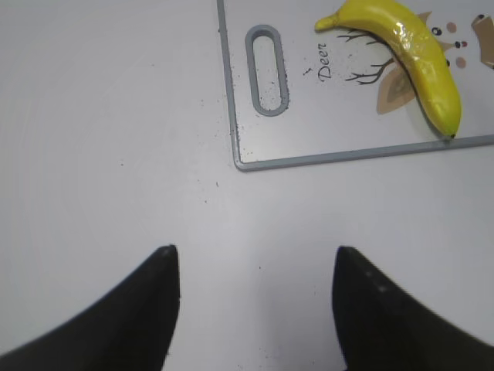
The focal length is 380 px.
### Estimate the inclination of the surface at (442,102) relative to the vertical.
74°

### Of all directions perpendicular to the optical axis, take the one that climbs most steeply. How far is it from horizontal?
13°

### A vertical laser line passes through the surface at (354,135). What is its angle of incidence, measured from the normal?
1°

